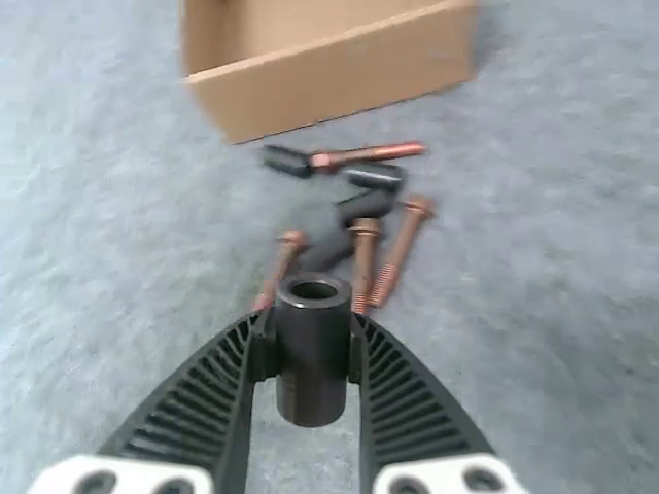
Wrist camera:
What distance separates the surface at (645, 319) from the camera? (in centimetres) Answer in JSON.
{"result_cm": 24.4}

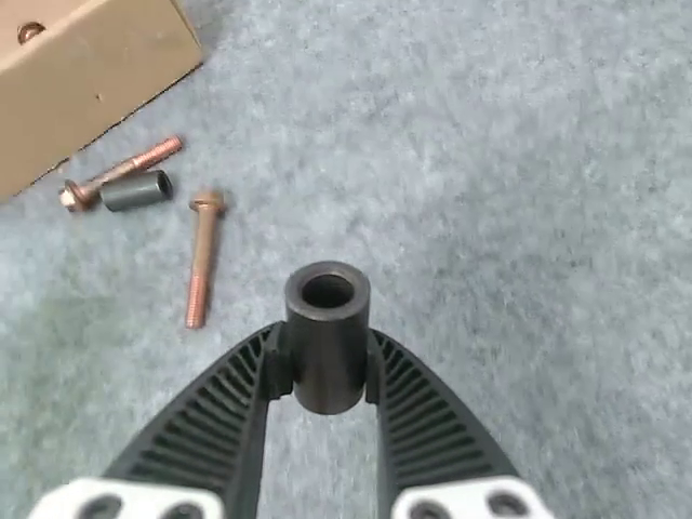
What distance separates the surface at (596, 276) from the camera? (in centimetres) Answer in JSON.
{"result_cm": 22.9}

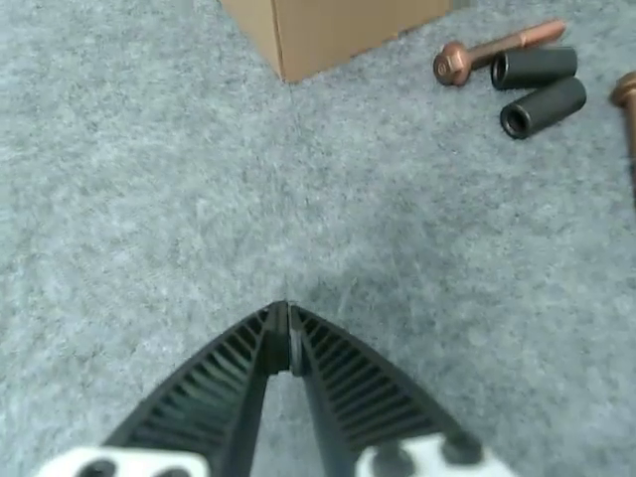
What distance separates the surface at (333, 328) from the camera? (in centimetres) Answer in JSON.
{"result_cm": 11.9}

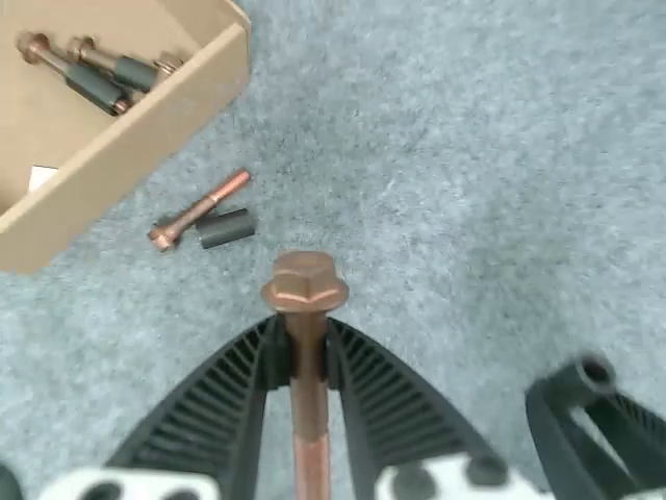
What distance separates the surface at (454, 146) from the camera? (in centimetres) Answer in JSON.
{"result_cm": 34.1}

